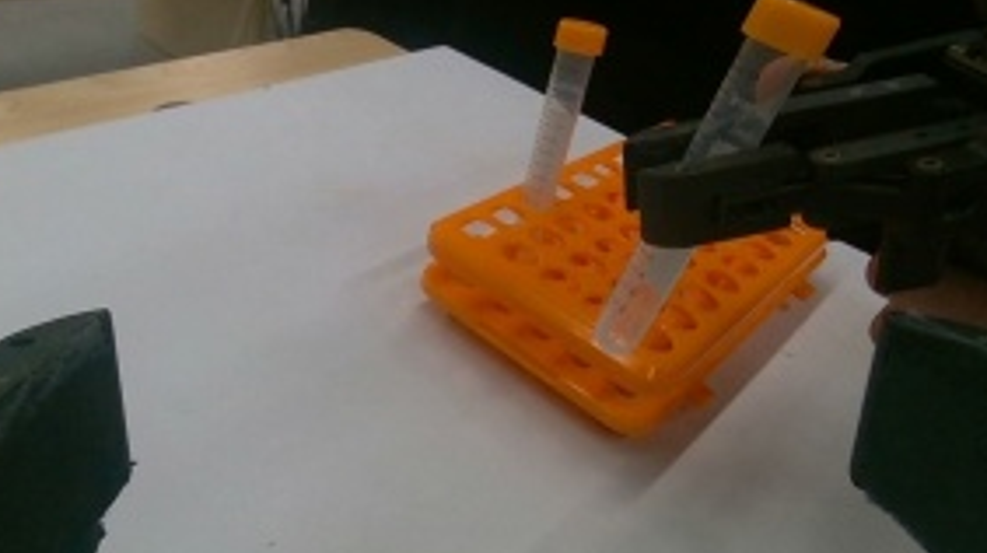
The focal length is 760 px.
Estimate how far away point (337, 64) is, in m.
0.633
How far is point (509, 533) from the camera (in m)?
0.276
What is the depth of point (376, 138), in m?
0.496
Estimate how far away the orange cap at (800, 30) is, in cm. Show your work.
True size ≈ 1.9 cm
Endpoints: (754, 10), (828, 42)
Size in pixels = √((828 - 754)² + (42 - 10)²) = 81 px
Distance = focal length × true size / size in pixels = 760 × 1.9 / 81 = 17.8 cm
